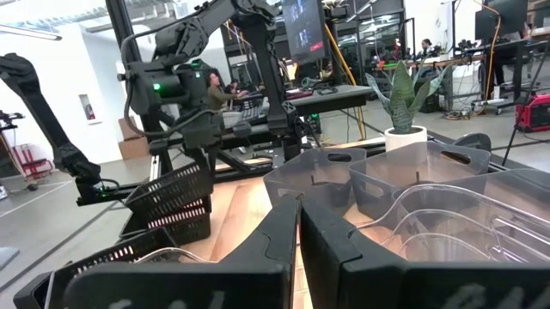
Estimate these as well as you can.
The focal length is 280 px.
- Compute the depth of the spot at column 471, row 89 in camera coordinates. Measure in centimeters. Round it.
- 360cm
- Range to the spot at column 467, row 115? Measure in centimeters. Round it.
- 364cm
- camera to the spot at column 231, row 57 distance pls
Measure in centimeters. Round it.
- 445cm
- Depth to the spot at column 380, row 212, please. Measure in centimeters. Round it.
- 45cm
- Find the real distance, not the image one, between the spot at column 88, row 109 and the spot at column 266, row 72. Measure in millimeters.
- 4792mm
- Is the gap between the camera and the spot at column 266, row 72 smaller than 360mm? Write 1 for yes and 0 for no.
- 0
